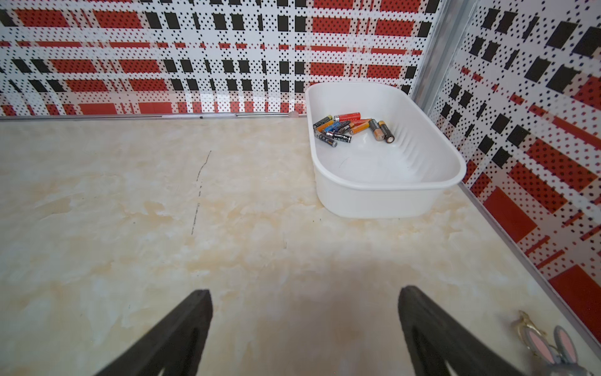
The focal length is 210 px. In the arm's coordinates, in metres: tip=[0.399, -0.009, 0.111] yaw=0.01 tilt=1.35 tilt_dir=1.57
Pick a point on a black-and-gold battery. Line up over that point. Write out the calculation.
Black-and-gold battery: at (389, 137)
Going straight down, the gripper lands at: (300, 366)
Error right in the picture ≈ 0.147 m
Error up in the picture ≈ 0.284 m
Picture right, in the arm's axes = (cos(yaw), sin(yaw)) = (cos(0.01), sin(0.01)) = (1.000, 0.010)
Picture up, in the arm's axes = (-sin(yaw), cos(yaw)) = (-0.010, 1.000)
Move = error right × picture right + error up × picture up = 0.147 × (1.000, 0.010) + 0.284 × (-0.010, 1.000) = (0.144, 0.285) m
New position = tip + move = (0.399, -0.009) + (0.144, 0.285) = (0.543, 0.276) m
Distance to move = √(0.144² + 0.285²) = 0.319 m
Already lined up (within 0.02 m)? 0.319 ≥ 0.02, so no
